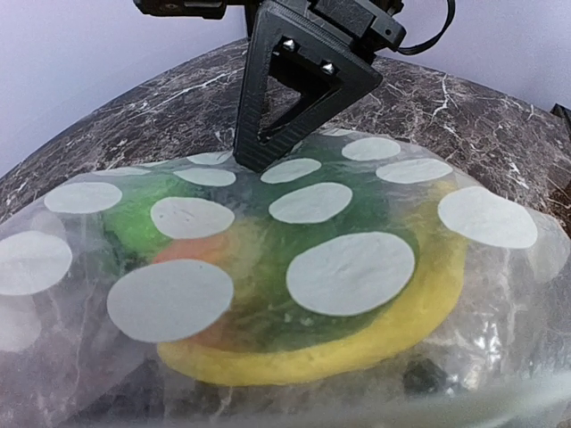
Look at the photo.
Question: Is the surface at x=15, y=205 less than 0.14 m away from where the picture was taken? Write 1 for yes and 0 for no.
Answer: 0

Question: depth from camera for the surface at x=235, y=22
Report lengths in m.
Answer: Roughly 0.652 m.

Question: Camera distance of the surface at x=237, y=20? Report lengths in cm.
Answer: I'd say 65.6 cm.

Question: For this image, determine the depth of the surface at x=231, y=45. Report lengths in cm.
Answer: Looks like 60.7 cm.

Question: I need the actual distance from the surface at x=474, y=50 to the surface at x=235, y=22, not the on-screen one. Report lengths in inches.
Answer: Around 21.6 in.

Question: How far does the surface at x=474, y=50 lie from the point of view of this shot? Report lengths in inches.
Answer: Depth: 17.5 in.

